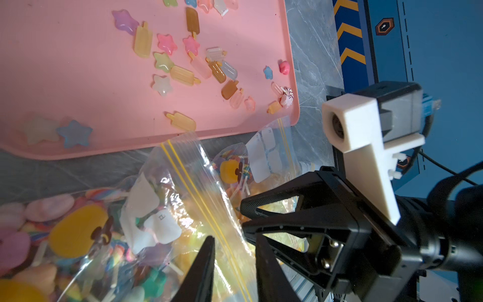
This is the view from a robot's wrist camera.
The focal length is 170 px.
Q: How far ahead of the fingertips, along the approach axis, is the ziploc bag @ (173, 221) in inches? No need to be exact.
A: 1
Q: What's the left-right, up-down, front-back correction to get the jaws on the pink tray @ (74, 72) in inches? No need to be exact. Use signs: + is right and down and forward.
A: (-5, -3, +4)
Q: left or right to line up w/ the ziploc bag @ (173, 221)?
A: left
